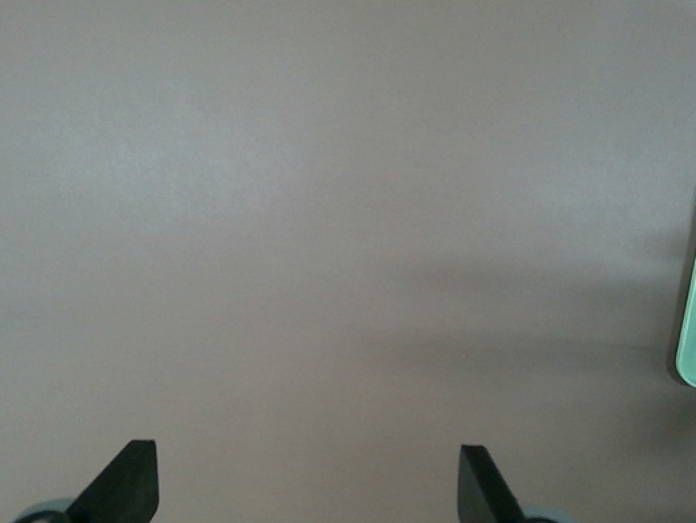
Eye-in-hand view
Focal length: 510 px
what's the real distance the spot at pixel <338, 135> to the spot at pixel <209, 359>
29.8cm
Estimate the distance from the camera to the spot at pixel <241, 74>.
56.7cm
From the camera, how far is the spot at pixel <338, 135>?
57.6cm
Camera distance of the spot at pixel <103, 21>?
55.8cm
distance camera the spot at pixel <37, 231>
57.6cm
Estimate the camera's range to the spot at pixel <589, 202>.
59.0cm
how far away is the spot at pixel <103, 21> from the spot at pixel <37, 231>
24.4cm
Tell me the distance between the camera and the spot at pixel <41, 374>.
59.0cm
